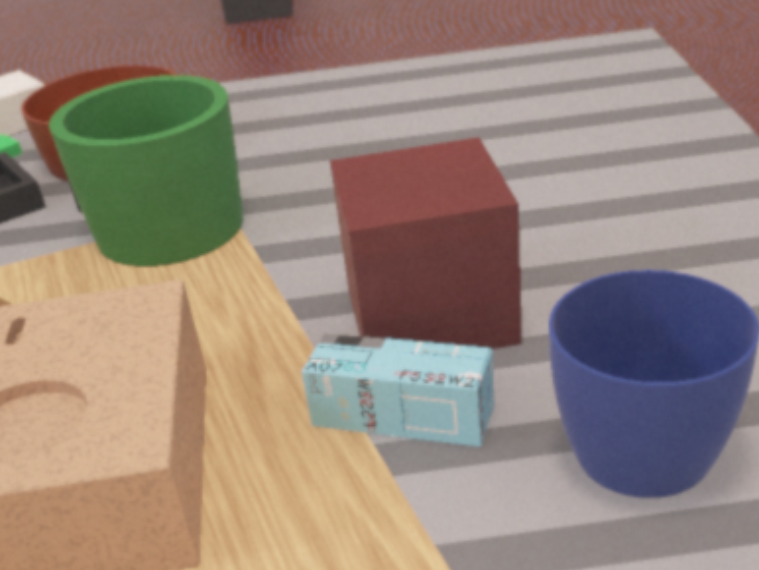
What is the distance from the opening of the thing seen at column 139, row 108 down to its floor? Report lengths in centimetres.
5
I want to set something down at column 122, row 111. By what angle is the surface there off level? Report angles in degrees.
87
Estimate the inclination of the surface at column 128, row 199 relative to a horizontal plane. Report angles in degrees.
86
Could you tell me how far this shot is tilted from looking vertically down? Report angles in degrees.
59
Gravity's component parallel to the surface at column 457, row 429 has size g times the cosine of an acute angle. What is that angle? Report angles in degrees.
0
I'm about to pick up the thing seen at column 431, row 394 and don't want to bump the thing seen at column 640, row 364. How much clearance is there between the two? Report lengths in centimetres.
2
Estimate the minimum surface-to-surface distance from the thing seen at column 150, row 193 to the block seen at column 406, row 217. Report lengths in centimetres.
6
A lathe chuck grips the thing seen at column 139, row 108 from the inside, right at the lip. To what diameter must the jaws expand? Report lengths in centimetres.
6
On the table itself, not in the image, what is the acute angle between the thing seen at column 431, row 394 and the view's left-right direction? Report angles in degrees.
17
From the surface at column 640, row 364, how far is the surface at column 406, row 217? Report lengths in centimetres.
8
